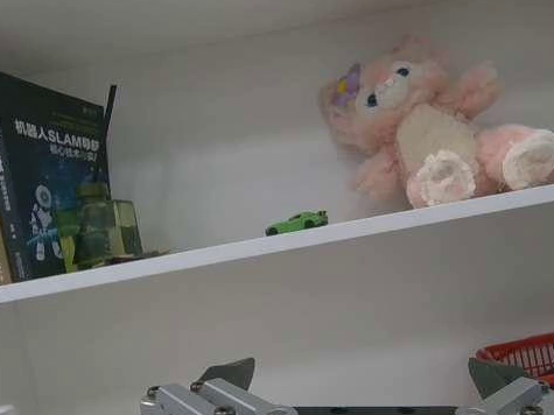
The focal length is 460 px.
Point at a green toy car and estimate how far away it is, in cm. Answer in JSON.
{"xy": [299, 220], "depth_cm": 57.4}
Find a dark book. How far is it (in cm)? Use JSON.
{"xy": [46, 174], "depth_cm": 60.1}
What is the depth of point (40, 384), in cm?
74.5
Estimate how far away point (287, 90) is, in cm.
72.3
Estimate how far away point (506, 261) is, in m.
0.736
